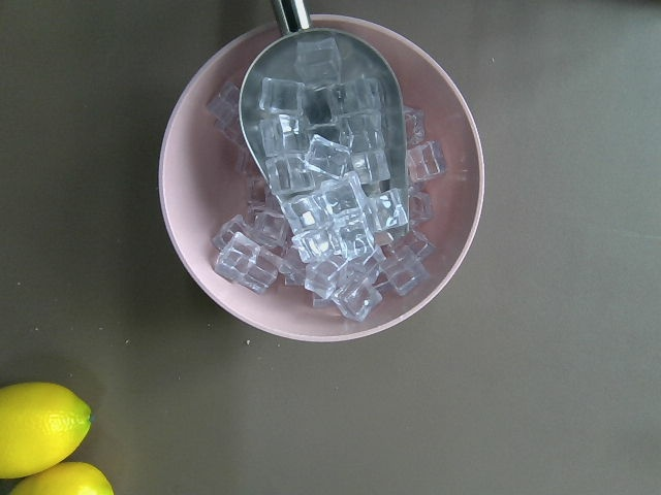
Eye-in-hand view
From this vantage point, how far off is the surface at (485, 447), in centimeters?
Estimated at 41.4cm.

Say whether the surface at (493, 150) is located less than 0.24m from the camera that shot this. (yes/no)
No

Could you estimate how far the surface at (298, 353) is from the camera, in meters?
I'd say 0.401m.

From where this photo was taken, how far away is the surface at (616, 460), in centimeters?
The surface at (616, 460) sits about 42.1cm away.

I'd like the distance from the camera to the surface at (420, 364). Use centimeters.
Around 40.6cm.

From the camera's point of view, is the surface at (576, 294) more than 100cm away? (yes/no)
No

